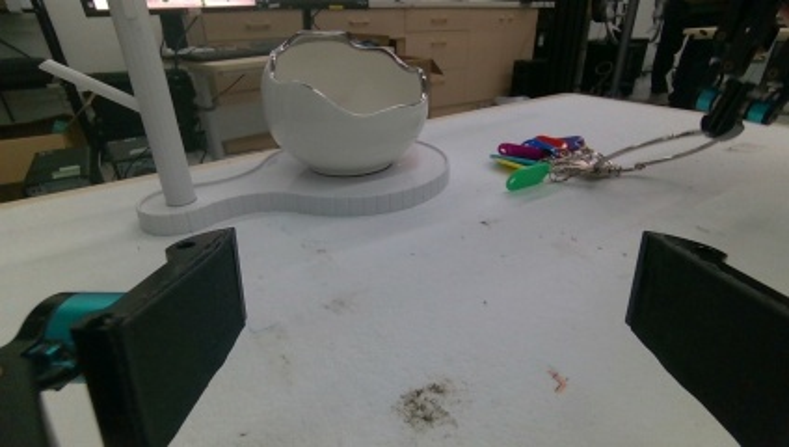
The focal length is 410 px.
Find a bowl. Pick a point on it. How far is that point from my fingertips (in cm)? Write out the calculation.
Where the fingertips would meet: pixel (429, 250), depth ≈ 11.4 cm
Bowl: pixel (343, 92), depth ≈ 37.5 cm
Ahead = object depth − fingertip depth = 37.5 − 11.4 = 26.1 cm
Right of the fingertips ≈ -5.7 cm
Down from the fingertips ≈ -12.9 cm
Straight-line distance = √(ahead² + right² + down²) = √(26.1² + (-5.7)² + (-12.9)²) = 29.7 cm
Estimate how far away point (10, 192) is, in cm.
176.8
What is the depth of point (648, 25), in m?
3.859
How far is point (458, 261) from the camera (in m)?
0.244
